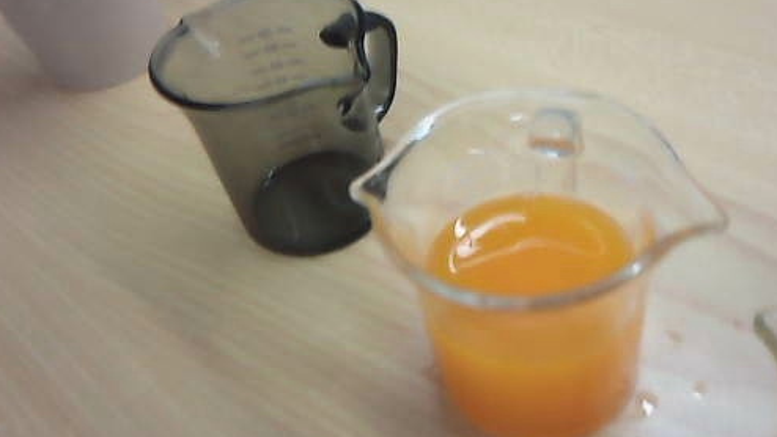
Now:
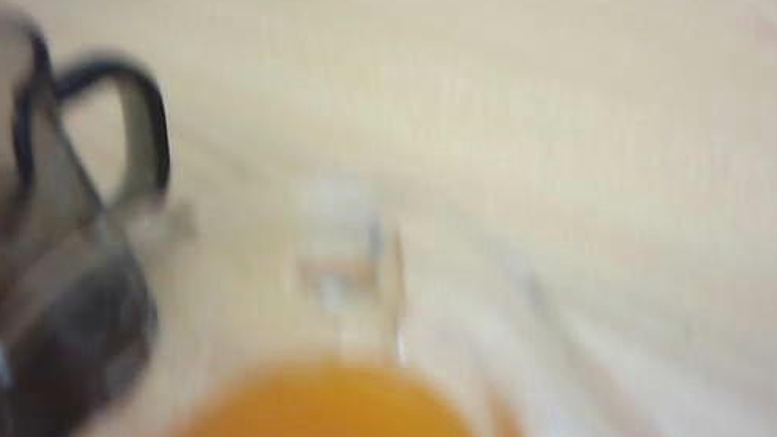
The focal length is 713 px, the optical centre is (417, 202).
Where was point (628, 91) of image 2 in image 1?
[715, 41]
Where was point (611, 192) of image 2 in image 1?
[697, 110]
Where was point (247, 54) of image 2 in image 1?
[428, 11]
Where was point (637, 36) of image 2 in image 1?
[727, 0]
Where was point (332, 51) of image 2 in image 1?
[491, 9]
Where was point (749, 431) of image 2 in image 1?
[774, 250]
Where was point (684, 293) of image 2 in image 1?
[742, 173]
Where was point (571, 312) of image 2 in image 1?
[664, 183]
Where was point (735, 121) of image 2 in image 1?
out of view
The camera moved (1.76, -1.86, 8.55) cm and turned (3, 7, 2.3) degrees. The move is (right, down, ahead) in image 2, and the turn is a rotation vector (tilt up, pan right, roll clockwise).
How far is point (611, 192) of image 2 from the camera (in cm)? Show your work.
Same point in image 1: (697, 110)
Lens distortion: small
Without the rotation = (697, 110) rotated by (-3, -7, -2.3) degrees = (596, 142)
Disparity in y = 142 - 192 = -50 px
Pixels from centre = 142 - 202 = -60 px
Depth = (focal length * move down - pixels from centre * move ahead) / disparity = (713 * (-1.86) - (-60) * 8.55) / (-50) = (-1326.18 - (-513)) / (-50) = -813.18 / (-50) = 16.3 cm
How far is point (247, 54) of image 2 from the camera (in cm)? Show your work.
Same point in image 1: (428, 11)
Lens distortion: small
Without the rotation = (428, 11) rotated by (-3, -7, -2.3) degrees = (334, 51)
Disparity in x = 334 - 247 = 87 px
Pixels from centre = 334 - 417 = -83 px
Depth = (focal length * move right - pixels from centre * move ahead) / disparity = (713 * 1.76 - (-83) * 8.55) / 87 = (1254.88 - (-709.65)) / 87 = 1964.53 / 87 = 22.6 cm
